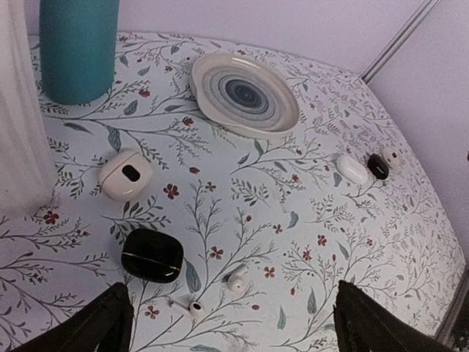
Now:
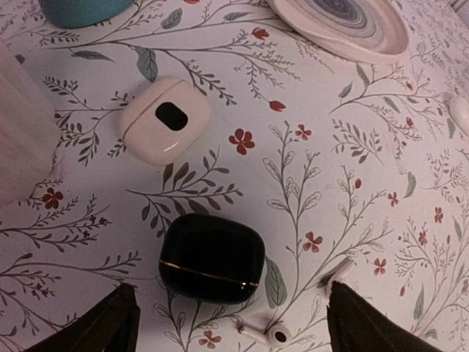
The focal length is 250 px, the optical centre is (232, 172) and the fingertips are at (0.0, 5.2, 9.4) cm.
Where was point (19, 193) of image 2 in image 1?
[25, 212]
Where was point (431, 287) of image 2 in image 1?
[322, 291]
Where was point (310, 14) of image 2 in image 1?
[223, 106]
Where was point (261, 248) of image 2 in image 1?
[182, 251]
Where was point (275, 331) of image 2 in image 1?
[193, 303]
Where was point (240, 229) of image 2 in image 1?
[170, 238]
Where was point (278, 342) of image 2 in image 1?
[196, 311]
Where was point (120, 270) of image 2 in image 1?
[95, 264]
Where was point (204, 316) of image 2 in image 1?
[148, 295]
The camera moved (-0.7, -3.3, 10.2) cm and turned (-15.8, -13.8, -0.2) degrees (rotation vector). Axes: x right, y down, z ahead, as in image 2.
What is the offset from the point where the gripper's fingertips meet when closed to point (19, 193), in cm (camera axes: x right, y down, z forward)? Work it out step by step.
Same point in image 1: (25, 212)
Lens distortion: significant, but it mostly cancels in the depth
Without the rotation = (25, 212) rotated by (15.8, 13.8, 0.2) degrees = (112, 141)
Parallax in x = 112 - 19 = 93 px
Pixels from centre = 112 - 232 = -120 px
Depth = (focal length * move right - pixels from centre * move ahead) / parallax = (250 * (-0.7) - (-120) * 10.2) / 93 = (-175 - (-1224)) / 93 = 1049 / 93 = 11.3 cm
Right of the camera ~ -12.9 cm
Down from the camera ~ 1.2 cm
Offset = (right, down, depth) - fingertips = (-12.9, 1.2, 11.3) - (0.0, 5.2, 9.4) = (-12.9, -4.0, 1.9) cm
Would the fingertips close on that exact spot? no
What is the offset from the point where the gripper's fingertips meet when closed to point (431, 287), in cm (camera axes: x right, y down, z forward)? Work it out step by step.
Same point in image 1: (322, 291)
Lens distortion: too large to triangulate
Estimated depth ~ 15.6 cm
Right of the camera ~ 17.7 cm
Down from the camera ~ 10.2 cm
Offset = (right, down, depth) - fingertips = (17.7, 10.2, 15.6) - (0.0, 5.2, 9.4) = (17.7, 5.0, 6.2) cm
Would the fingertips close on that exact spot? no
